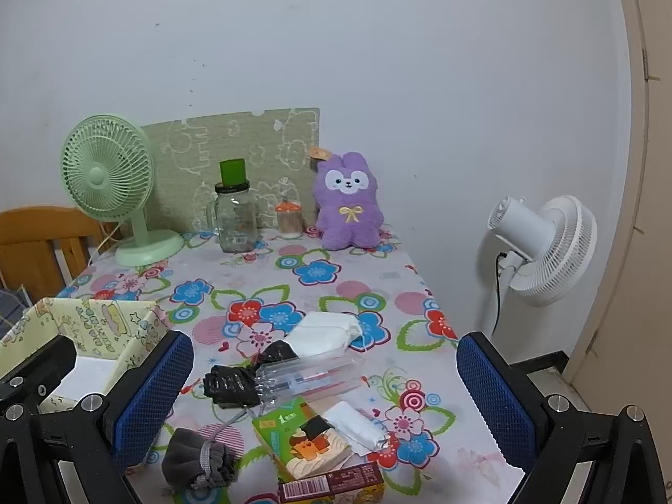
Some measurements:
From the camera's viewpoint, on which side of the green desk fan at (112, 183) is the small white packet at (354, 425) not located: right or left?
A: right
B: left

B: left

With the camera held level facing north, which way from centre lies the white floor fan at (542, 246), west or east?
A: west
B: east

B: east

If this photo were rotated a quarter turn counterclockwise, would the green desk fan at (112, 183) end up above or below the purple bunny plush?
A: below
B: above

A: below

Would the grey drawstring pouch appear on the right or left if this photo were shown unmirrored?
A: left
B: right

A: left

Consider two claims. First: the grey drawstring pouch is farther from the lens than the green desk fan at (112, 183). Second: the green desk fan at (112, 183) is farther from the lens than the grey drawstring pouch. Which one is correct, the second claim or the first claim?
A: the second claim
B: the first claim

A: the second claim

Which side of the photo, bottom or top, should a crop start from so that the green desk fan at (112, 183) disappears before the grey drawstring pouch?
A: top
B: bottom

A: top

